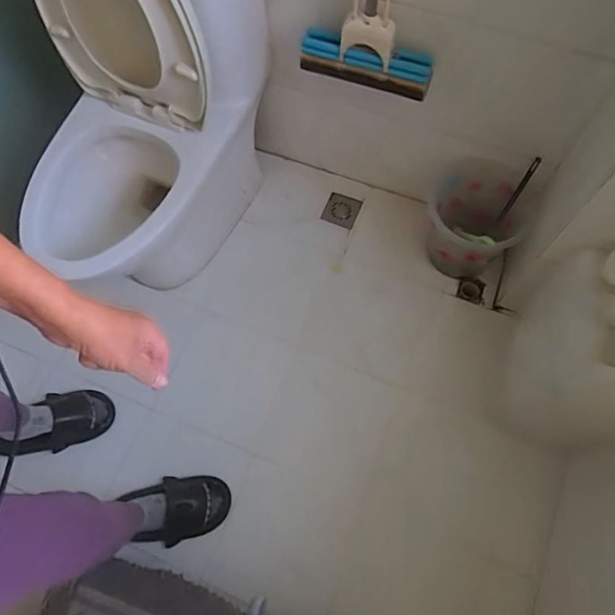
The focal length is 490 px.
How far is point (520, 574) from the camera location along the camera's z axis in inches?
43.23

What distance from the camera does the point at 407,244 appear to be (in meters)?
1.376

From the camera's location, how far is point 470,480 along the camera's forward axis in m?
1.196

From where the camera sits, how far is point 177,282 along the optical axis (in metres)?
1.350

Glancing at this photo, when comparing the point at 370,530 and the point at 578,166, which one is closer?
the point at 578,166

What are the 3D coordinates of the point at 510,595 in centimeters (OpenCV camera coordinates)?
(44.9, 63.6, 108.4)

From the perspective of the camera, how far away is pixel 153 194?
1231 mm

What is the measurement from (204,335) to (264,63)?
0.715 m

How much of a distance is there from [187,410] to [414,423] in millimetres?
589

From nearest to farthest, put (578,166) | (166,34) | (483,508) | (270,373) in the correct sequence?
(166,34) → (578,166) → (483,508) → (270,373)

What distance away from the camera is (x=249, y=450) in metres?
1.247

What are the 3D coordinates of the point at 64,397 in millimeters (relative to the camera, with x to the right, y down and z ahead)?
(-607, 224, 1228)

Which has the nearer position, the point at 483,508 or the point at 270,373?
the point at 483,508

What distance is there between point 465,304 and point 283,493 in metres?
0.677

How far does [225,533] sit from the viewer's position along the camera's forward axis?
3.846 ft

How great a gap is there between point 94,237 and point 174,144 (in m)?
0.321

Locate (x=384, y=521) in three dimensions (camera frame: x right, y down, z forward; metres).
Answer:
(0.188, 0.521, 1.196)

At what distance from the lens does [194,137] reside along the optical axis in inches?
46.01

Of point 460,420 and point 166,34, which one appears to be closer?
point 166,34

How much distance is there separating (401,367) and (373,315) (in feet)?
0.523

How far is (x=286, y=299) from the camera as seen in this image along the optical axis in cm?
138.5

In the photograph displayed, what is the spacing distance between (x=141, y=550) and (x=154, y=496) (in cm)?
13.6

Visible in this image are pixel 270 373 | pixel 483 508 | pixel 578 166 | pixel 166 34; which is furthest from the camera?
pixel 270 373
